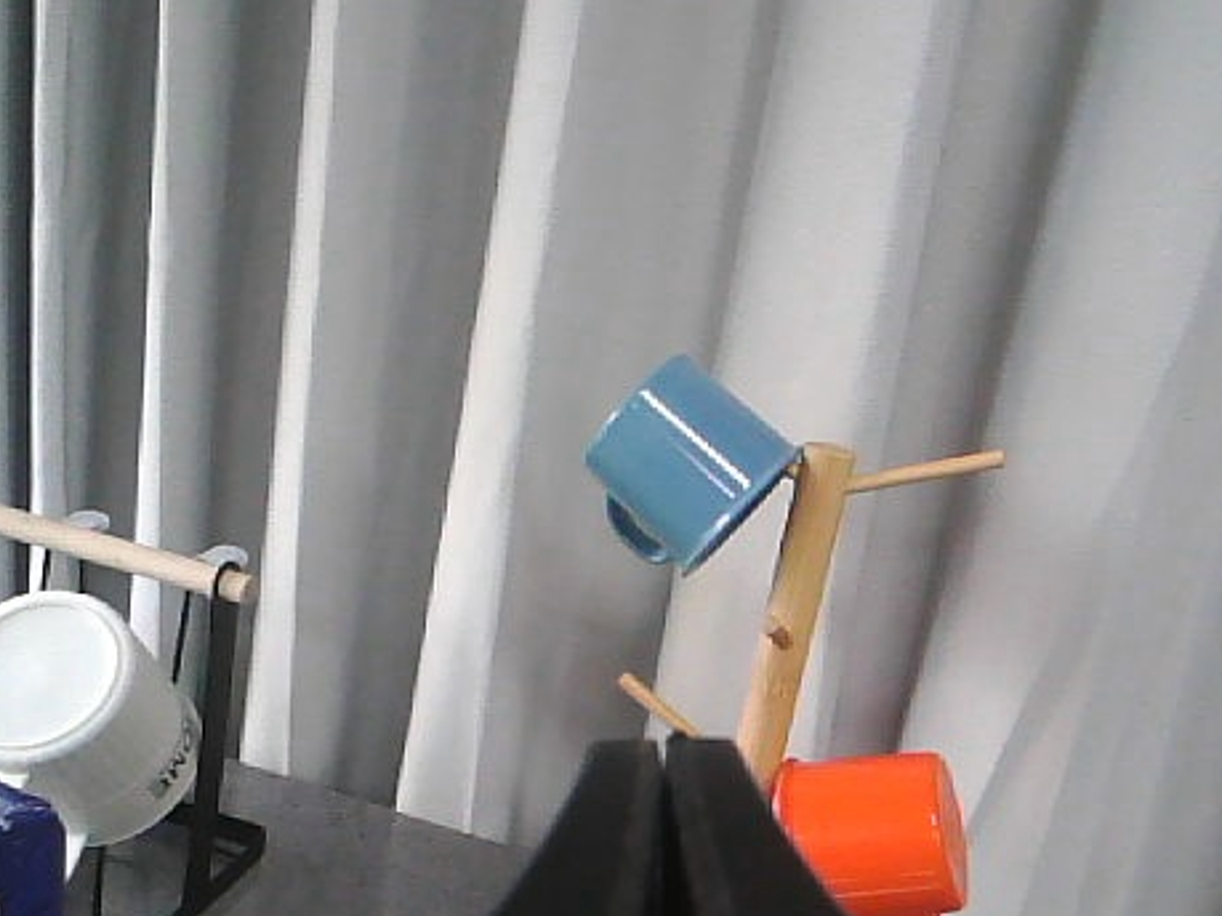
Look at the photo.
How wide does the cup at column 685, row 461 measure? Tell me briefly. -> roughly 7.1 centimetres
